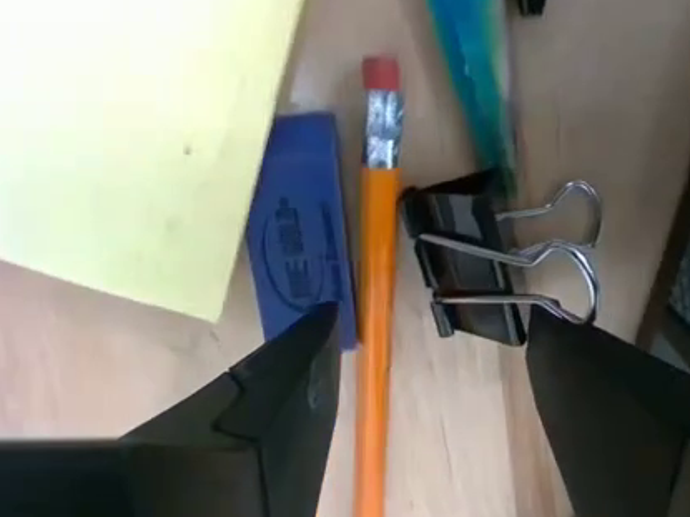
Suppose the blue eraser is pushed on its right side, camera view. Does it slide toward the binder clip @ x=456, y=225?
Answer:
no
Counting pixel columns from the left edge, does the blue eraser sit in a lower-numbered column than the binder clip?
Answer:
yes
